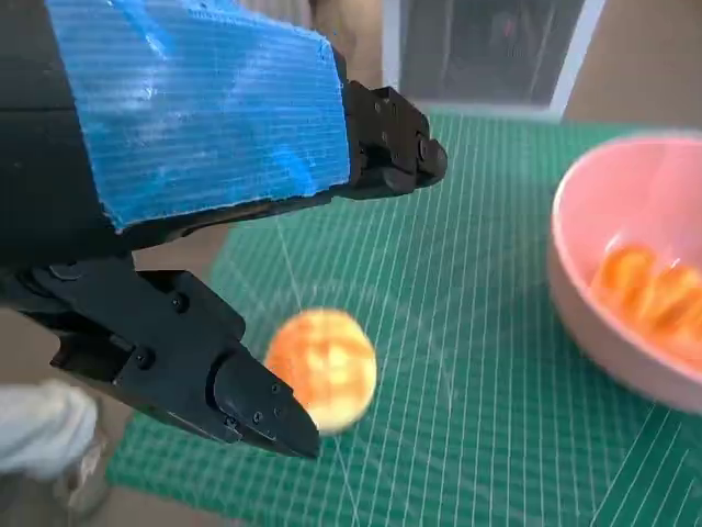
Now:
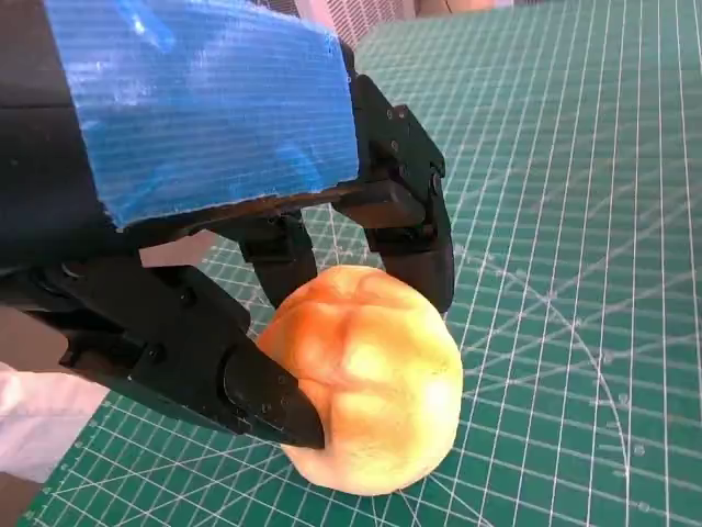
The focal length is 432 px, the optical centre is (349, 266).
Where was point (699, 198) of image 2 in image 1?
[492, 269]
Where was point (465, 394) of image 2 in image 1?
[377, 376]
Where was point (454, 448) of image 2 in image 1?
[372, 404]
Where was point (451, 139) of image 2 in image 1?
[364, 214]
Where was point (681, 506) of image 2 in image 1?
[468, 419]
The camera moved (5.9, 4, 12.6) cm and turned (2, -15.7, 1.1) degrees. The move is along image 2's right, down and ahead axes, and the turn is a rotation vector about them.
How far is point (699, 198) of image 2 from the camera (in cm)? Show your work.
In image 1: (492, 269)
Lens distortion: small
With the camera's turn undone = (492, 269) rotated by (-2, 15.7, -1.1) degrees = (641, 281)
Shift in y = 281 - 198 = 83 px
Pixels from centre = 281 - 266 = 15 px
Depth = (focal length * move down - pixels from centre * move ahead) / shift = (432 * 4 - 15 * 12.6) / 83 = (1728 - 189) / 83 = 1539 / 83 = 18.5 cm
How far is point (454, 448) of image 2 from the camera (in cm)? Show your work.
In image 1: (372, 404)
Lens distortion: small
With the camera's turn undone = (372, 404) rotated by (-2, 15.7, -1.1) degrees = (500, 427)
Shift in x = 500 - 454 = 46 px
Pixels from centre = 500 - 349 = 151 px
Depth = (focal length * move right - pixels from centre * move ahead) / shift = (432 * 5.9 - 151 * 12.6) / 46 = (2548.8 - 1902.6) / 46 = 646.2 / 46 = 14.0 cm
